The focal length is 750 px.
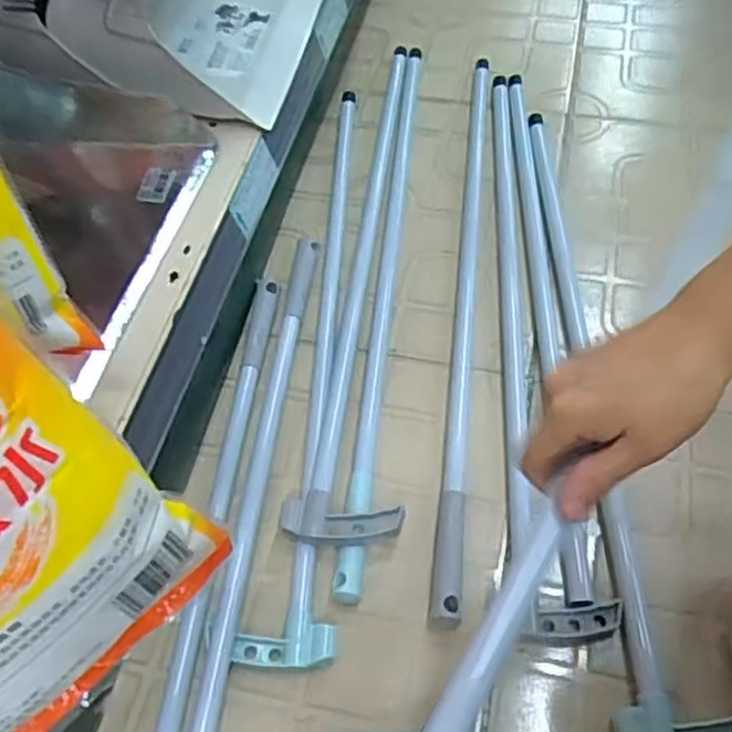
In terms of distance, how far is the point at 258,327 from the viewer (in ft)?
2.453

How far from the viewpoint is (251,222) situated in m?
0.677

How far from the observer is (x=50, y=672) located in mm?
292

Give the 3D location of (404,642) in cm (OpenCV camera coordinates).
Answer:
(3.0, 21.6, 58.3)

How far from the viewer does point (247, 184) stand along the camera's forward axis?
0.670 meters

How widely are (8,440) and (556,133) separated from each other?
801 millimetres

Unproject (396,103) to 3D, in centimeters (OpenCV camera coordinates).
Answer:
(3.7, -31.7, 90.3)

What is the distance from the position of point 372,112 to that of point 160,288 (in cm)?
41.5

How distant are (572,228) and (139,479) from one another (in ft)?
2.104

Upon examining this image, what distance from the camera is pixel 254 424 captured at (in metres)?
0.706

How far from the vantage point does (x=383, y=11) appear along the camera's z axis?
41.08 inches

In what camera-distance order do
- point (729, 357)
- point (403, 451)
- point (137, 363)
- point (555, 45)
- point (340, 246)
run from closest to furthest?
point (729, 357) < point (137, 363) < point (403, 451) < point (340, 246) < point (555, 45)

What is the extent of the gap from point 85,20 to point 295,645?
1.847 feet

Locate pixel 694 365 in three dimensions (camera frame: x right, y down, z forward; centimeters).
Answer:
(15.5, 0.0, 35.2)

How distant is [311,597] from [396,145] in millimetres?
514

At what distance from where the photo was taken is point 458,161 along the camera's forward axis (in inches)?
34.18

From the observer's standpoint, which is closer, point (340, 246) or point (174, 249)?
point (174, 249)

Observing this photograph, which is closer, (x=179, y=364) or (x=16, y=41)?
(x=179, y=364)

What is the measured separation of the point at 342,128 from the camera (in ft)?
2.923

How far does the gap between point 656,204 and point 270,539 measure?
56.3cm

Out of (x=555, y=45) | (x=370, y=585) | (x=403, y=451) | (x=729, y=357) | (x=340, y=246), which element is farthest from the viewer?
(x=555, y=45)

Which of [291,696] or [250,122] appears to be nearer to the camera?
[291,696]

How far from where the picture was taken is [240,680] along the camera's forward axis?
0.574 m
